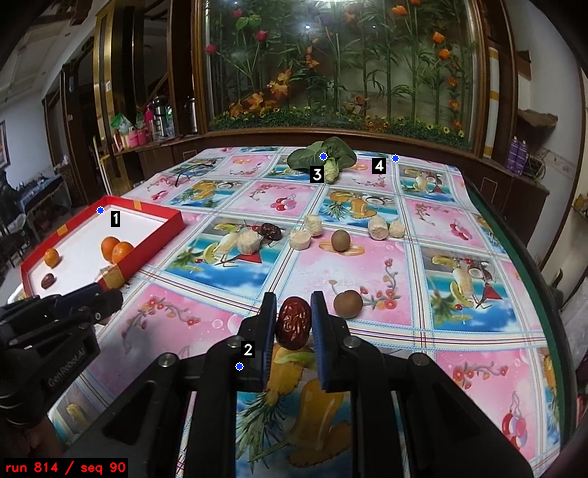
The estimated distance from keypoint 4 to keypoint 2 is 558 mm.
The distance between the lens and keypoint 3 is 413 mm.
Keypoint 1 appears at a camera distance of 350 mm.
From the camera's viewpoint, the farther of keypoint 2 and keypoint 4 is keypoint 4.
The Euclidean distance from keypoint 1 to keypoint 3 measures 482 mm.
